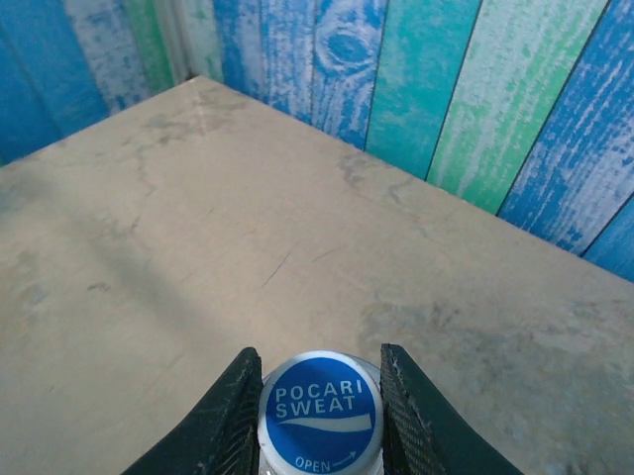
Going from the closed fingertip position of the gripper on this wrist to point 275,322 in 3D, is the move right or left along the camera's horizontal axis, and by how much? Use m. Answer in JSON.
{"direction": "left", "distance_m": 0.038}

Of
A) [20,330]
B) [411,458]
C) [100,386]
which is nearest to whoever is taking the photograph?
[411,458]

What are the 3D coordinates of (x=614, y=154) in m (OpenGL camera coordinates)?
(0.264, 0.072, -0.341)

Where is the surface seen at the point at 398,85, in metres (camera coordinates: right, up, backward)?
(0.094, 0.172, -0.444)

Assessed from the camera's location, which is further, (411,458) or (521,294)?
(521,294)

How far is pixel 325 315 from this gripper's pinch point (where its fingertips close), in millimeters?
256

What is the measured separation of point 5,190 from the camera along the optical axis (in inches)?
17.80

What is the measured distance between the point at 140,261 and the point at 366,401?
0.352 m

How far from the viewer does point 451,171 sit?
0.461 m

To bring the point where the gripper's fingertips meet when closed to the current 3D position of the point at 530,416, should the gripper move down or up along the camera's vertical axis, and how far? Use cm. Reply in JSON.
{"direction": "down", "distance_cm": 10.5}

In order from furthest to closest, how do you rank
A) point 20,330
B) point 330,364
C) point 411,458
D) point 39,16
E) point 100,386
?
point 39,16, point 20,330, point 100,386, point 330,364, point 411,458

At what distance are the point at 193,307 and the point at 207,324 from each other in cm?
2.3

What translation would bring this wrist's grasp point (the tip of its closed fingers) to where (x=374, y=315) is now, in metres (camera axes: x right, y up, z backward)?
(0.050, -0.039, -0.253)

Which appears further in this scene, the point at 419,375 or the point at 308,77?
the point at 308,77

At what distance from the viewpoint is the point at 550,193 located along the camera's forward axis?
0.398 m

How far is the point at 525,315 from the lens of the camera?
0.350 m

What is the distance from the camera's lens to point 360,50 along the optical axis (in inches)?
17.75

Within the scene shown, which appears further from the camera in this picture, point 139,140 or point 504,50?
point 139,140

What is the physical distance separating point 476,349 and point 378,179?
22.6 cm

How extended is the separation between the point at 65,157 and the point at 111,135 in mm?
65

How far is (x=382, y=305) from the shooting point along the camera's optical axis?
0.355m

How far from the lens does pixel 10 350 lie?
32.2cm

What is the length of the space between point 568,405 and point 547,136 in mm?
240

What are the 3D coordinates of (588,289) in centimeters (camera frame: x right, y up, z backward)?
(26.1, -5.2, -36.9)

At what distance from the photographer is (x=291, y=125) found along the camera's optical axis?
546 millimetres

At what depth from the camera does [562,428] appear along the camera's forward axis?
287mm

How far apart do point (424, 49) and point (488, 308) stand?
26.8 centimetres
